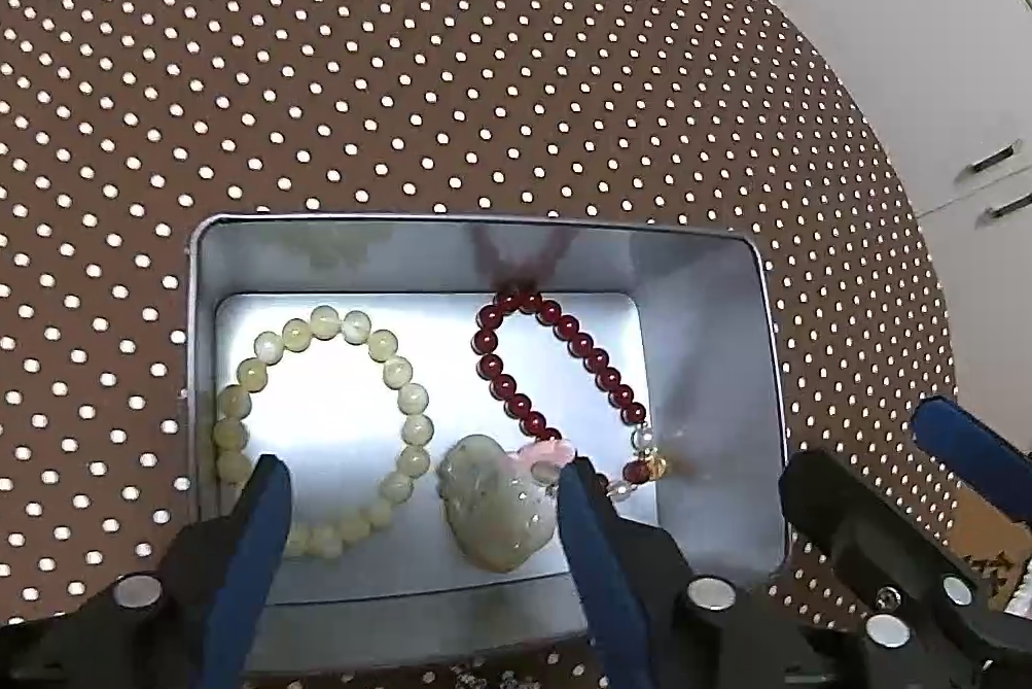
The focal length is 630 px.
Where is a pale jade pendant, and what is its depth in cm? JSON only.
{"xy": [491, 500], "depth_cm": 18.4}
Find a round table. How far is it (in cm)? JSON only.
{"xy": [321, 62], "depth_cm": 21.1}
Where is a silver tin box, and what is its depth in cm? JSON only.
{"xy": [753, 309], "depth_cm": 16.9}
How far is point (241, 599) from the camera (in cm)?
8.2
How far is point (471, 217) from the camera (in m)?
0.16
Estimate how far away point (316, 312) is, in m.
0.19
